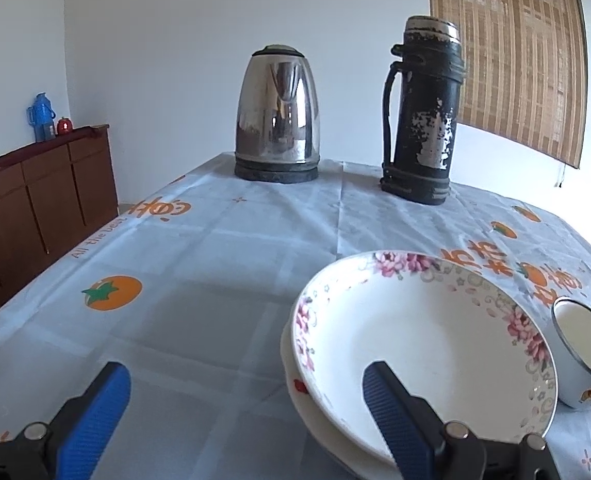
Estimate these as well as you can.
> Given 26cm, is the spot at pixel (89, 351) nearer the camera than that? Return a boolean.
True
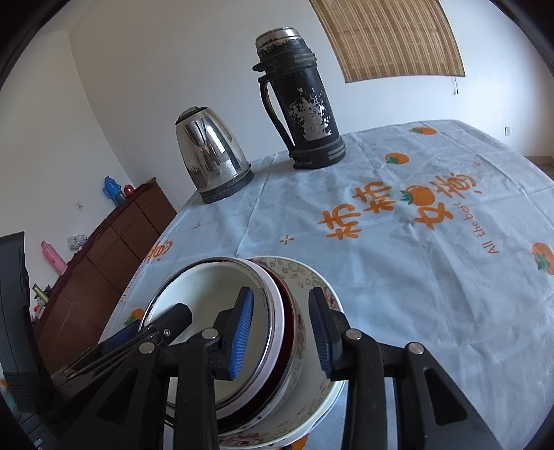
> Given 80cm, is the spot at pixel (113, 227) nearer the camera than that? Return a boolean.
False
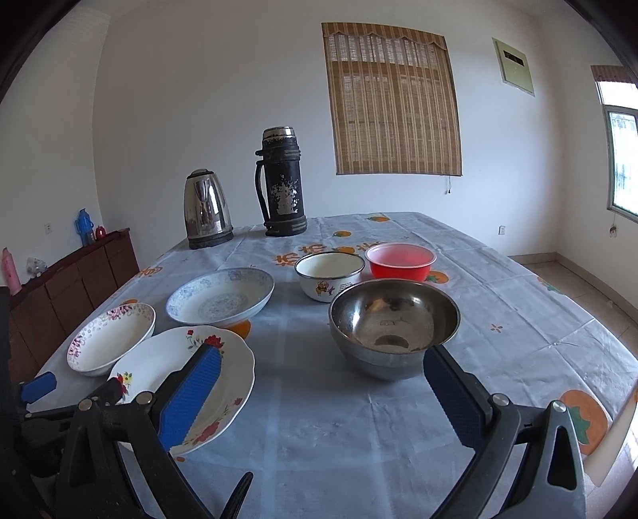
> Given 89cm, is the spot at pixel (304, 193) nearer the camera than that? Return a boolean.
False
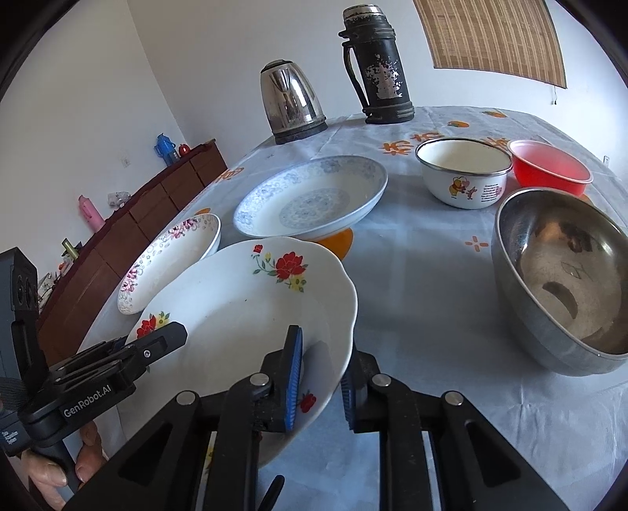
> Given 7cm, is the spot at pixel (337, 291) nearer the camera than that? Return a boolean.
False
